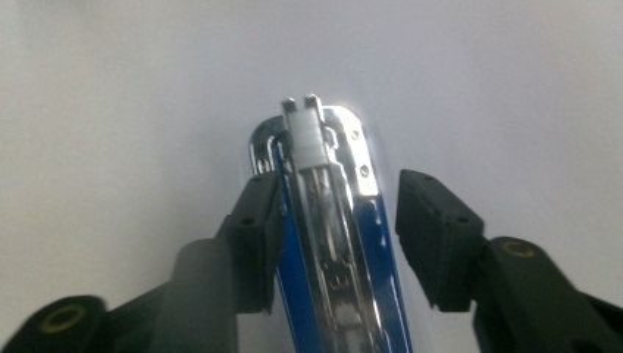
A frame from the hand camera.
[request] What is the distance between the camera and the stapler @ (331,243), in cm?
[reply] Approximately 12.6 centimeters.
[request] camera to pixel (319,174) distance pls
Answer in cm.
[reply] Pixel (319,174) sits about 12.7 centimeters away.
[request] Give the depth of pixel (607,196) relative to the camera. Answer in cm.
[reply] Maybe 15.1 centimeters.
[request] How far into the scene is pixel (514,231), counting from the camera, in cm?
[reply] The camera is 15.1 centimeters from pixel (514,231).
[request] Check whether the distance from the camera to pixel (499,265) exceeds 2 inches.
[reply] Yes.
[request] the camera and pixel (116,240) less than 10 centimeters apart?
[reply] No.
